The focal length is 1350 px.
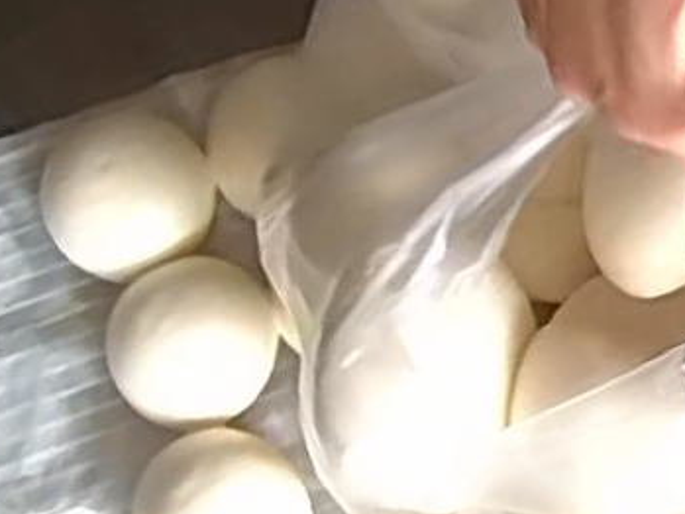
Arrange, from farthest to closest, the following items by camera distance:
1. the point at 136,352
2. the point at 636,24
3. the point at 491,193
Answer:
1. the point at 136,352
2. the point at 491,193
3. the point at 636,24

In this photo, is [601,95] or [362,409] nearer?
[601,95]

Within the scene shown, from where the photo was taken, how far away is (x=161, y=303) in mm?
690

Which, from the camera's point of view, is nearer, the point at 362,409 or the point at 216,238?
the point at 362,409

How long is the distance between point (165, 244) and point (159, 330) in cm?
5.4

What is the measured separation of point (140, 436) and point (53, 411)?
0.048 meters

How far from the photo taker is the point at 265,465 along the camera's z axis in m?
0.688

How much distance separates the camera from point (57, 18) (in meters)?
1.246

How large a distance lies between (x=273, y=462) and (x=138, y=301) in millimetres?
108

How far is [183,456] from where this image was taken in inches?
27.10

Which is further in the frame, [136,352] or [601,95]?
[136,352]

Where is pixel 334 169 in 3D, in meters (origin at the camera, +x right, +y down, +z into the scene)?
(-0.003, -0.032, 0.496)

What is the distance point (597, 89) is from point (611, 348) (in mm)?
129

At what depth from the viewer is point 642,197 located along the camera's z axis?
0.413 m

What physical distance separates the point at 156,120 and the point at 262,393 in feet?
0.512

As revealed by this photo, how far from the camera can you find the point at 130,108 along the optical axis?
74.2 cm

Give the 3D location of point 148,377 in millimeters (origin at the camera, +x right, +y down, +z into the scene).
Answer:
(-99, 61, 687)

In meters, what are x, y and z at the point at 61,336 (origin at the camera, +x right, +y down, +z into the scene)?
(-0.153, 0.044, 0.744)

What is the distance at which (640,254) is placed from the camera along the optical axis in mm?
415

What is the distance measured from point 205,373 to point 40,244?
13.3 cm

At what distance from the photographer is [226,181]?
2.406 feet

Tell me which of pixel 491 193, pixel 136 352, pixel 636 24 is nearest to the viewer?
pixel 636 24

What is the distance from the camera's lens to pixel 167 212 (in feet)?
2.326
